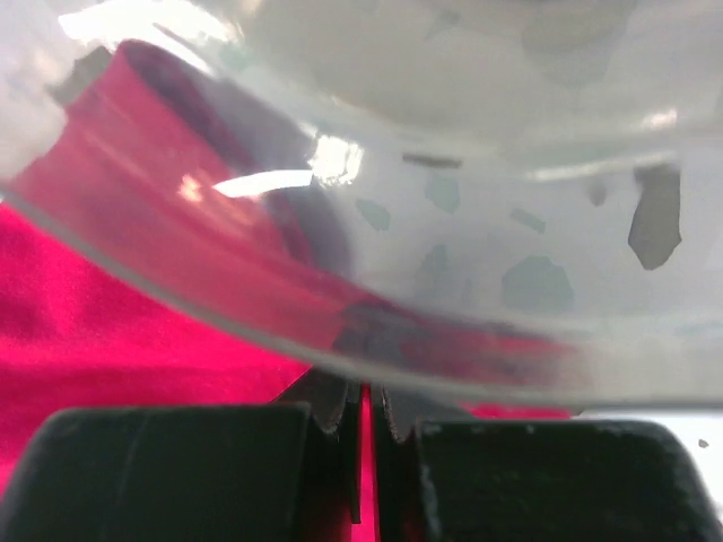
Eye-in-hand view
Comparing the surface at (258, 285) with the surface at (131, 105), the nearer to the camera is the surface at (131, 105).
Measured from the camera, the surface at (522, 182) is 114mm away.
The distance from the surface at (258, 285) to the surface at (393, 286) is 46mm.
